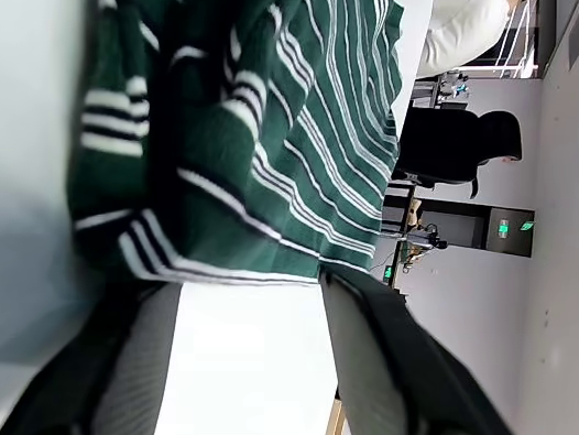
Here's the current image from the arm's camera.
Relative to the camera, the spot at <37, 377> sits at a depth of 5.6 cm.
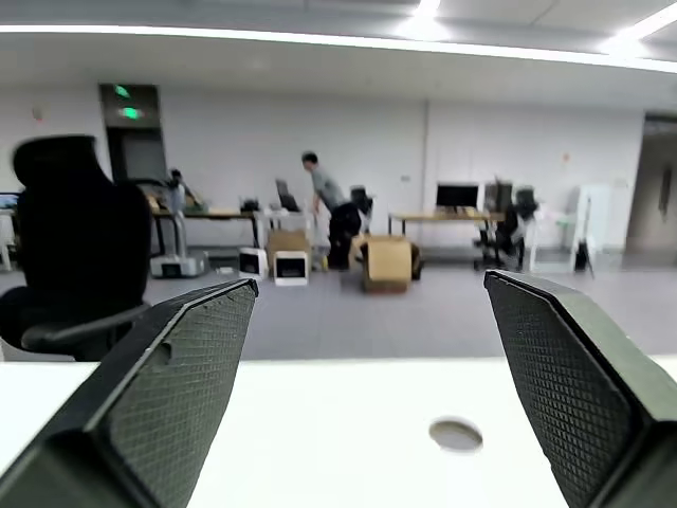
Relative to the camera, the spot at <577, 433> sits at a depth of 6.0 cm.
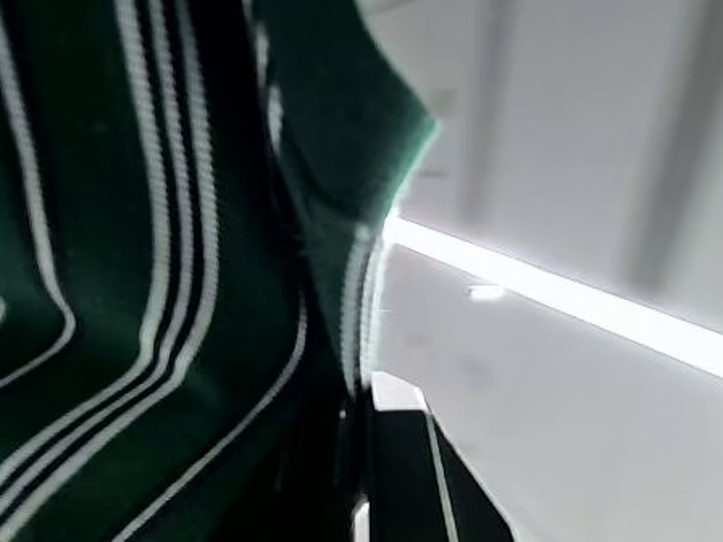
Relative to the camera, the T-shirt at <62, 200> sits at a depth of 12.4 cm.
